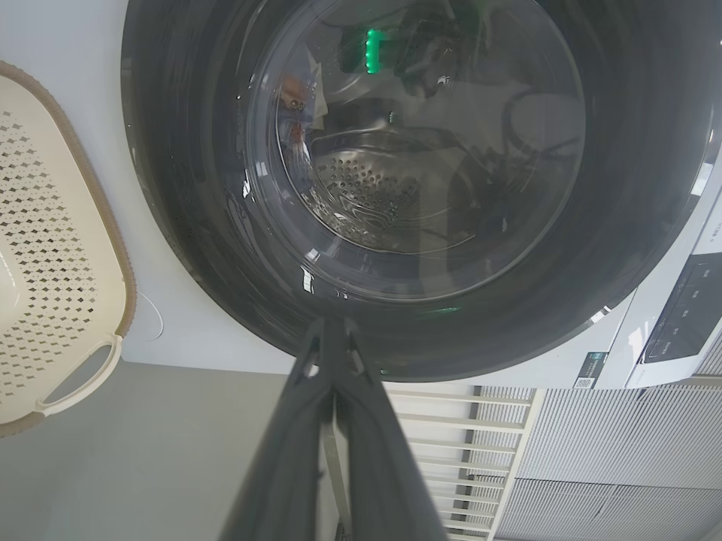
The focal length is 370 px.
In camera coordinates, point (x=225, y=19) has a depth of 25.1 cm.
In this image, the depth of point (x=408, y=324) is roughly 38.9 cm.
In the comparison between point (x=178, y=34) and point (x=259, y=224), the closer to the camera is point (x=178, y=34).
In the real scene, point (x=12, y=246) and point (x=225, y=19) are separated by 36.1 cm, point to point.
